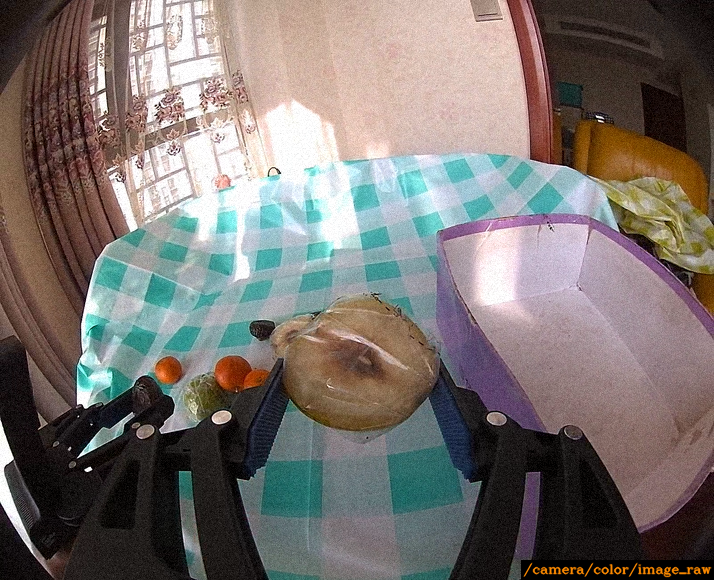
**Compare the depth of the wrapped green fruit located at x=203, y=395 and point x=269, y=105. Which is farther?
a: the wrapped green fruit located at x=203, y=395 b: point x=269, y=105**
b: point x=269, y=105

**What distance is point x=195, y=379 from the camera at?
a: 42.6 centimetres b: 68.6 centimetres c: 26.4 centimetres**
c: 26.4 centimetres

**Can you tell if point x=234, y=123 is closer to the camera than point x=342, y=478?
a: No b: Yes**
a: No

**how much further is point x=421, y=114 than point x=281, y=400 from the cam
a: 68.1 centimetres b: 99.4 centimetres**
a: 68.1 centimetres

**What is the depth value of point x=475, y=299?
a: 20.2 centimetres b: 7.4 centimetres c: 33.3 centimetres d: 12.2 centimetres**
c: 33.3 centimetres

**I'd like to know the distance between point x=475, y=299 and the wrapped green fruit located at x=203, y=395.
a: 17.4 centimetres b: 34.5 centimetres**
b: 34.5 centimetres

